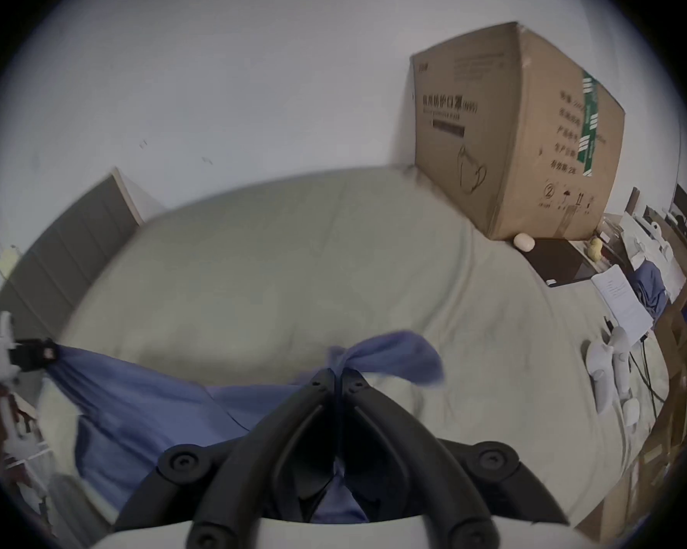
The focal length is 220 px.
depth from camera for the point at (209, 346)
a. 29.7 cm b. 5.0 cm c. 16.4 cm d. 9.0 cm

a

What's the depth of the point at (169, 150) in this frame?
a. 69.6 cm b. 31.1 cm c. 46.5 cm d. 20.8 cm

a

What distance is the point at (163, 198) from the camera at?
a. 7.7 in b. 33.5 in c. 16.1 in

b

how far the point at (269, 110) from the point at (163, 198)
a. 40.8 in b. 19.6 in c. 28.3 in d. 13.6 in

c

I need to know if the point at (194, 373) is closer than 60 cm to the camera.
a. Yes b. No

a

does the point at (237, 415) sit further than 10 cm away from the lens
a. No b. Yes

b

